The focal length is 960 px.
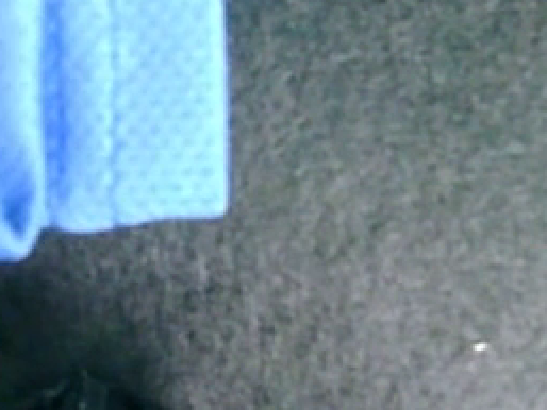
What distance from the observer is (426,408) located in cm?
12.5

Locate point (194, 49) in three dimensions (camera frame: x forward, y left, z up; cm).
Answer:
(10.7, 0.9, 1.7)

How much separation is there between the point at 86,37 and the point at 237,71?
2.3cm

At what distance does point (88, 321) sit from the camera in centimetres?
12.1

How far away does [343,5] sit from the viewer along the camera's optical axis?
0.404 feet

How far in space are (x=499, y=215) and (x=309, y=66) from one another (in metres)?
0.030

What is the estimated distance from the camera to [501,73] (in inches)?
4.93

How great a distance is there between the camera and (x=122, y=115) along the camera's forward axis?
0.106m

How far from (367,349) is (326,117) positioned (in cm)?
3.0

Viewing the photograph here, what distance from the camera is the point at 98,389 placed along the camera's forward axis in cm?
12.0

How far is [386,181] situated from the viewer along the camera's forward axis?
0.124 metres

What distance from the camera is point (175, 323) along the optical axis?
0.122m

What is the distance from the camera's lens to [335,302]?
4.85 inches

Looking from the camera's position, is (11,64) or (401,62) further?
(401,62)

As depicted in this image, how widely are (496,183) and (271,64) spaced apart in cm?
3.2

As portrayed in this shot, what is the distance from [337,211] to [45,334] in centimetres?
4.0

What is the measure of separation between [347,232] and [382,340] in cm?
1.4

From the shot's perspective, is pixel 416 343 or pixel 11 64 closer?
pixel 11 64

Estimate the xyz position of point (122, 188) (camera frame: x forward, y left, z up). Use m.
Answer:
(0.106, 0.017, 0.002)

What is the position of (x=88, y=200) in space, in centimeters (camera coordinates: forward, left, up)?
(10.6, 2.1, 0.1)
